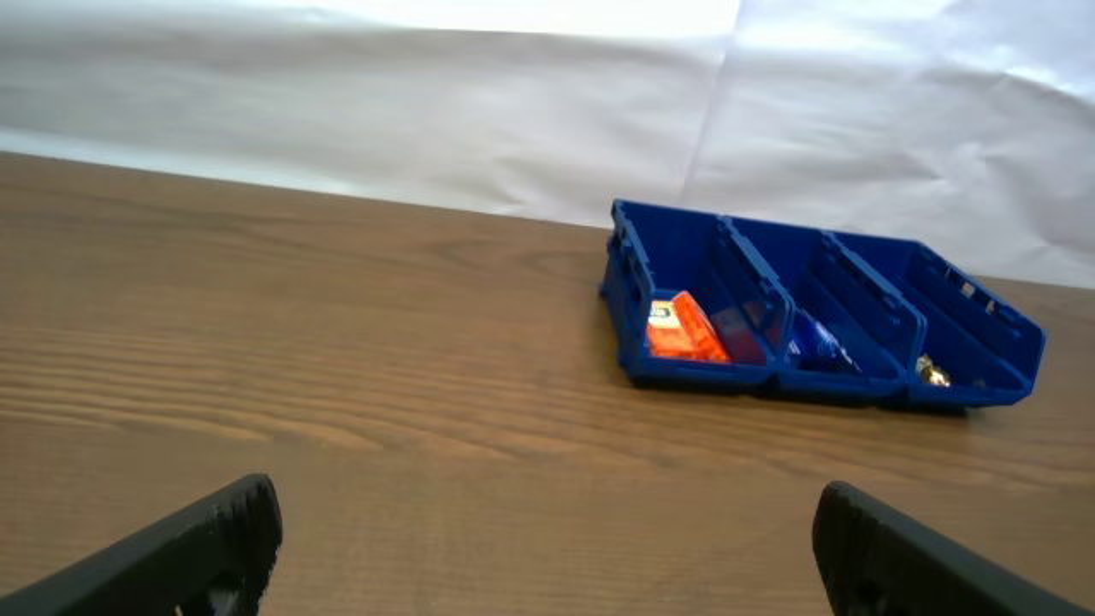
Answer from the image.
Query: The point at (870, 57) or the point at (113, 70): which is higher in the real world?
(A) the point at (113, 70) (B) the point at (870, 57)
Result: B
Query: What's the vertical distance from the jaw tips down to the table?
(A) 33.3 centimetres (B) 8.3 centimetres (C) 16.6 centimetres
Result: C
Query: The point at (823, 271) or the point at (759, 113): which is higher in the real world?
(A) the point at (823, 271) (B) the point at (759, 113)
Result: B
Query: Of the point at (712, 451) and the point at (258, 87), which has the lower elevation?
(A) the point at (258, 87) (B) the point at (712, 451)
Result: B
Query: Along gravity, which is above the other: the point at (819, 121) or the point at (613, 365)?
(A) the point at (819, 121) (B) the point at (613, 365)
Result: A
